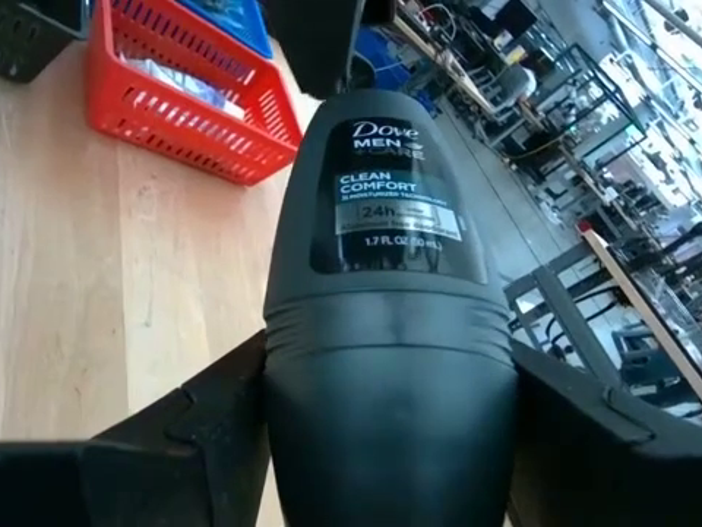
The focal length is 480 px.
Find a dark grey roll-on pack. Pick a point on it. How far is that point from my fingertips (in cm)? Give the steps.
Where the fingertips would meet: at (375, 348), depth ≈ 10.9 cm
Dark grey roll-on pack: at (383, 192), depth ≈ 8.6 cm
Forward = object depth - fingertip depth = 8.6 - 10.9 = -2.3 cm
Right of the fingertips ≈ -0.1 cm
Down from the fingertips ≈ -3.2 cm
Total distance = √(forward² + right² + down²) = √((-2.3)² + (-0.1)² + (-3.2)²) = 3.9 cm
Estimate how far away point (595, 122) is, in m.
4.159
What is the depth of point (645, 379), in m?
2.317
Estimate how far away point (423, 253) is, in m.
0.081
